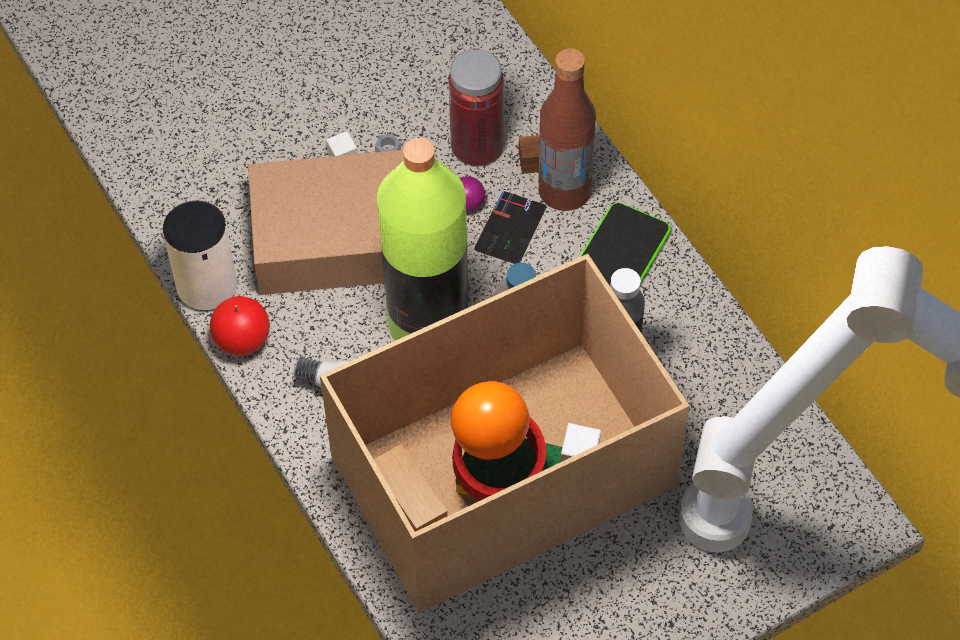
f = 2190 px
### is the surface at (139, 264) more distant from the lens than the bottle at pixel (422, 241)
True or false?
True.

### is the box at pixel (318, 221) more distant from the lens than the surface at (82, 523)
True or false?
False.

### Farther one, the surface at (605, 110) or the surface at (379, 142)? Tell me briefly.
It's the surface at (605, 110).

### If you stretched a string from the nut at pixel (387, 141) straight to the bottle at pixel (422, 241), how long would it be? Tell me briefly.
0.36 m

